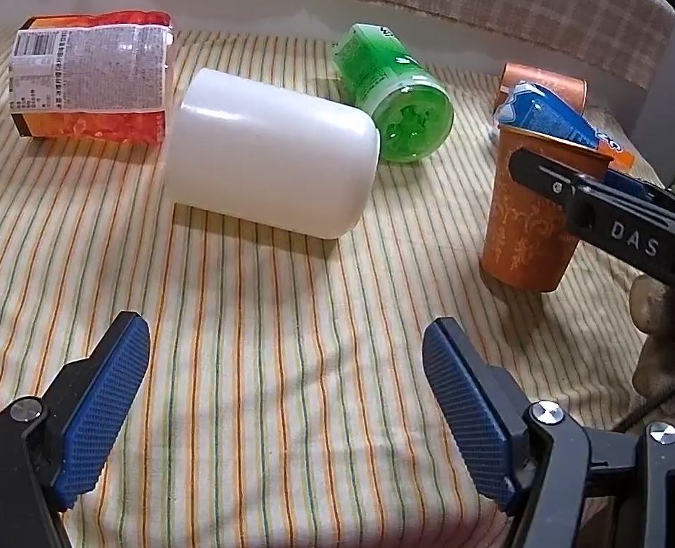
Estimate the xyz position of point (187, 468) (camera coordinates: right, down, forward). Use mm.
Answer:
(-54, 76, 153)

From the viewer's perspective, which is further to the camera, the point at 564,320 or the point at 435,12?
the point at 435,12

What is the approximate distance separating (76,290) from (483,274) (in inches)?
8.75

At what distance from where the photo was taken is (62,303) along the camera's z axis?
17.5cm

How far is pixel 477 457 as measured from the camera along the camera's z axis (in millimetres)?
81

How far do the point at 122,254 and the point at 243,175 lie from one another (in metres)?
0.073

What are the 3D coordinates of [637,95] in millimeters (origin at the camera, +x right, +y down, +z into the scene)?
(447, -234, 502)

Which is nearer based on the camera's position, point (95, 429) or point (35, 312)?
point (95, 429)

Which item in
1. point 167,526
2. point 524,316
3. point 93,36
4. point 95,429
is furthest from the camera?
point 524,316

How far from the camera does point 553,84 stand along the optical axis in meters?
0.351

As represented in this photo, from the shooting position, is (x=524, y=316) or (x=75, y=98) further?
(x=524, y=316)

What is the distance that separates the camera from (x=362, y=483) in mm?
168

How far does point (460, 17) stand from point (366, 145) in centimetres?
28.6

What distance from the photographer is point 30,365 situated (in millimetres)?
154

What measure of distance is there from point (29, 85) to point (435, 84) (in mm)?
244

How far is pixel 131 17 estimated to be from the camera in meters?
0.196

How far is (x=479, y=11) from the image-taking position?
0.376 metres

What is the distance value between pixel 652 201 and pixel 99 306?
0.287 meters

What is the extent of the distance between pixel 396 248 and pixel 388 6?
0.256 m

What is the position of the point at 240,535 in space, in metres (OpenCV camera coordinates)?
(-0.032, 0.098, 0.142)

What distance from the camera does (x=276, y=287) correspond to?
215 millimetres

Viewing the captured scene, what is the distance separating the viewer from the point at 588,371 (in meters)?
0.235

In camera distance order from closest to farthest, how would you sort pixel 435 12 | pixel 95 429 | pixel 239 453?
pixel 95 429, pixel 239 453, pixel 435 12
